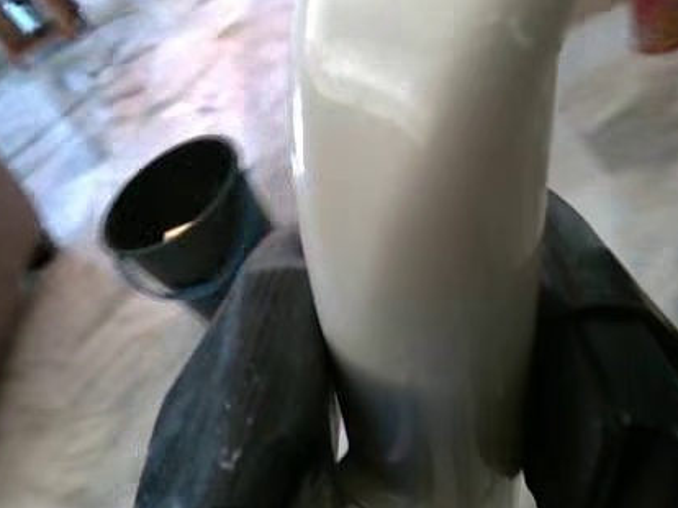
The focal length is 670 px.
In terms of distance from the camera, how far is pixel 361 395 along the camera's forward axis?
0.070 m

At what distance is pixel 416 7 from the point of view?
8.9cm

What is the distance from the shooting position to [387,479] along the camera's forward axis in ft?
0.247

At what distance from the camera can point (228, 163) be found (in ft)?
3.892

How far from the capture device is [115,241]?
113.7 cm

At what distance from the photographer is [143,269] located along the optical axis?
110.3cm

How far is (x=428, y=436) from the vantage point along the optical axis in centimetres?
7.0

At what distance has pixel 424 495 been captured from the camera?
76 mm
